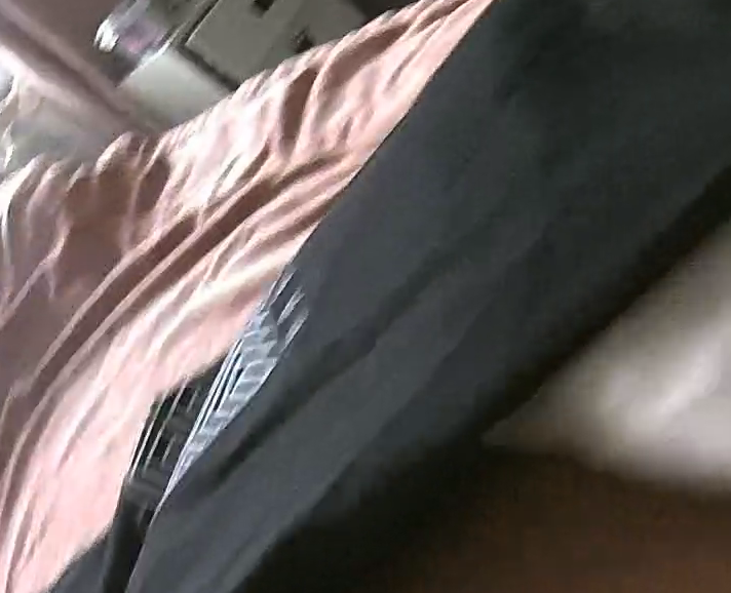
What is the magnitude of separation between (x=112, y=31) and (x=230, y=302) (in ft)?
3.396

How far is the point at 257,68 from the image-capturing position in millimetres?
1237

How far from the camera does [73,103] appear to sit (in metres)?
1.335

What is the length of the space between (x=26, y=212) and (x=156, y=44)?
685 mm

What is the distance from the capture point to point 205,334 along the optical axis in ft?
1.289

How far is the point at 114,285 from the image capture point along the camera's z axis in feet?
1.777

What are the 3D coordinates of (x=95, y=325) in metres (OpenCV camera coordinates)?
(-0.234, 0.019, 0.542)

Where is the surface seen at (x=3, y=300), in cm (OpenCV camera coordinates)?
(-37.2, -1.3, 61.1)

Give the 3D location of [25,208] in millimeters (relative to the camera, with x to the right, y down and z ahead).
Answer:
(-366, -115, 653)

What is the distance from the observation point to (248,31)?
3.994 feet

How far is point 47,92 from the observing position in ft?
4.356

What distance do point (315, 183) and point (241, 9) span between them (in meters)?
0.972

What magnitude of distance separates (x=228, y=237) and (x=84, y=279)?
22.9 cm

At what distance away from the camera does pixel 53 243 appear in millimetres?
624

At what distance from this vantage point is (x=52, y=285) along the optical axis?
1.928 feet

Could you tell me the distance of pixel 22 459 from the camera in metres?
0.540
